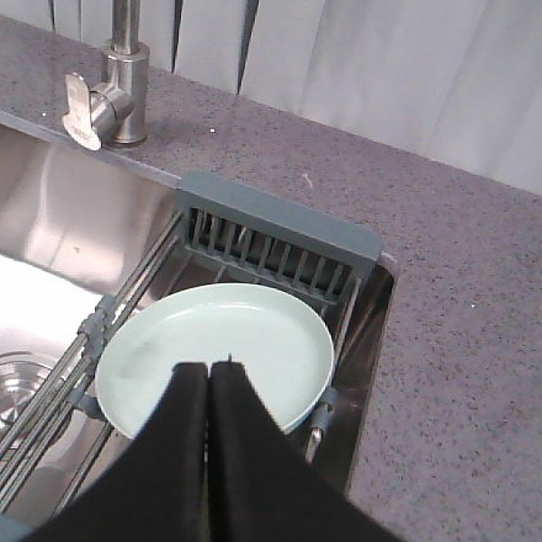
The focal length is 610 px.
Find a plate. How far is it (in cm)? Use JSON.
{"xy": [259, 325], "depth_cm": 50.7}
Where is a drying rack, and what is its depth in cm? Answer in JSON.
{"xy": [229, 230], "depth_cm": 57.3}
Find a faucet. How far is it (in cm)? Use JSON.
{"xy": [106, 113], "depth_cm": 53.3}
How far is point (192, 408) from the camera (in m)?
0.096
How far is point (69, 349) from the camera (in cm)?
43.2
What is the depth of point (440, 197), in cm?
60.9
